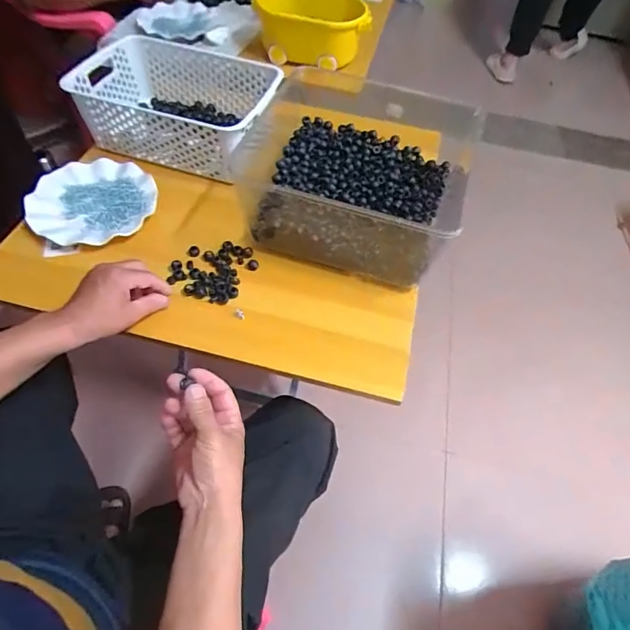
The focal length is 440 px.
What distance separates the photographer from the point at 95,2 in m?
1.00

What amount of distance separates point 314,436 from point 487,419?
35.61 inches

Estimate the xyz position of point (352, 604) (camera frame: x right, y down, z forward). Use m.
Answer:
(0.073, 0.558, 0.843)

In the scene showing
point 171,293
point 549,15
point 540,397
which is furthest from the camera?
point 549,15

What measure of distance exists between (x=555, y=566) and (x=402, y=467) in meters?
0.53

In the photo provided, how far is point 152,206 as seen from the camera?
66.6 centimetres

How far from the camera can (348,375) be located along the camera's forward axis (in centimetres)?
54.0

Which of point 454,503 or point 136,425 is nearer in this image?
point 136,425

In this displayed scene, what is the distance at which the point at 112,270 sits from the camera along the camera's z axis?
0.52 metres

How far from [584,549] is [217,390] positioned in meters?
1.12

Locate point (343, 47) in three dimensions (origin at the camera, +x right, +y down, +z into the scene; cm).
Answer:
(6.2, -57.7, 94.4)

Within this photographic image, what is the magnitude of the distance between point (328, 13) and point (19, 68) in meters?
0.85

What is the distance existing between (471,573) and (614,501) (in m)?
0.41

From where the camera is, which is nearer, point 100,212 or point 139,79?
point 100,212

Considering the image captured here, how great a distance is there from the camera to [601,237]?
4.656 feet

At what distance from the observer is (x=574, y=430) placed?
3.891 feet

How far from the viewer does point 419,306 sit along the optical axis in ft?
4.28

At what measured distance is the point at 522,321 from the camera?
4.157 ft

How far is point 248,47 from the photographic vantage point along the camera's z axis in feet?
3.12

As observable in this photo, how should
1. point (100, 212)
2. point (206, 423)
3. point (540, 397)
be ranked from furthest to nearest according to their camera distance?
1. point (540, 397)
2. point (100, 212)
3. point (206, 423)

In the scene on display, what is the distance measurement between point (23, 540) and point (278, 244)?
457 millimetres

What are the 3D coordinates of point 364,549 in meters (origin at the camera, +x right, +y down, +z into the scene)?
(0.101, 0.482, 0.899)

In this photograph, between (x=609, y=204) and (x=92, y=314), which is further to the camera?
(x=609, y=204)
